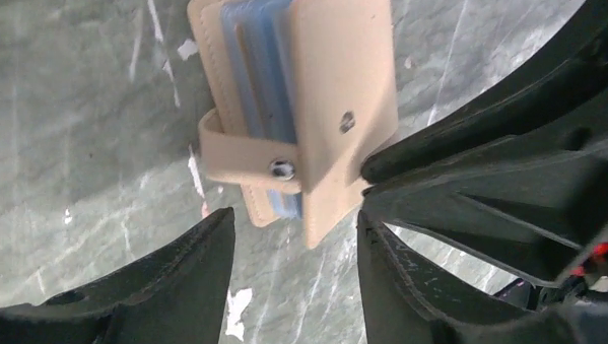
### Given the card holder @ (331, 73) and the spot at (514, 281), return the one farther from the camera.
the spot at (514, 281)

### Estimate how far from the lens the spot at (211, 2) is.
6.1 inches

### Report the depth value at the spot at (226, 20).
6.0 inches

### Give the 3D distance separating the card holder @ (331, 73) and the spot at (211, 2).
2.0 inches

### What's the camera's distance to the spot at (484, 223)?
6.7 inches

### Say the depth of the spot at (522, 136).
5.7 inches

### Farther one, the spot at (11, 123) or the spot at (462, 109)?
the spot at (462, 109)

